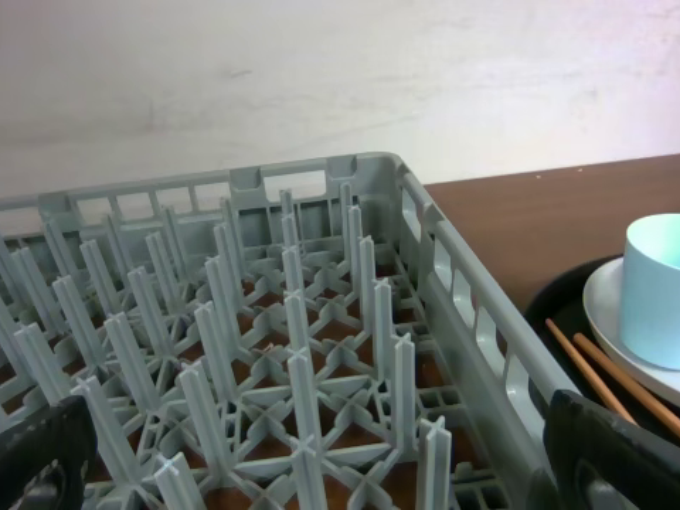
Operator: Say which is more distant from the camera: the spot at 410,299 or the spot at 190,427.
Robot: the spot at 410,299
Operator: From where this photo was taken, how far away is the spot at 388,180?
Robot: 452 mm
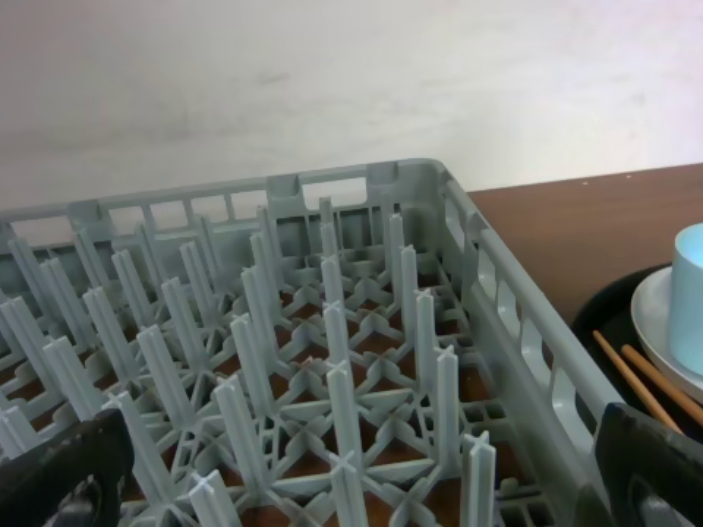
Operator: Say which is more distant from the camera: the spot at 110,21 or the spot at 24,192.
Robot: the spot at 24,192
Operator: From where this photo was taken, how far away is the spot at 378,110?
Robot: 583 mm
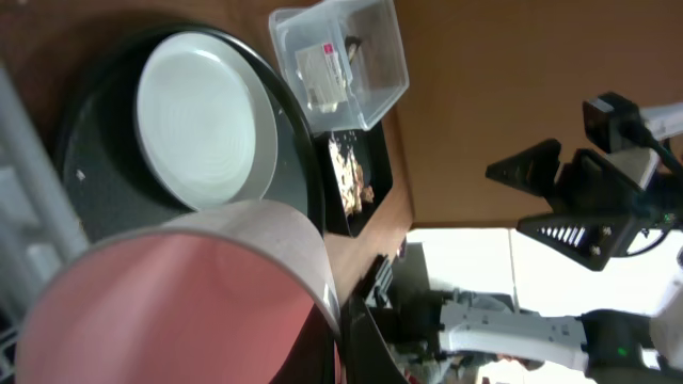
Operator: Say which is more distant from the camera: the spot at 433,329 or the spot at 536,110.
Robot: the spot at 536,110
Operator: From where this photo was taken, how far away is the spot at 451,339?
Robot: 527 mm
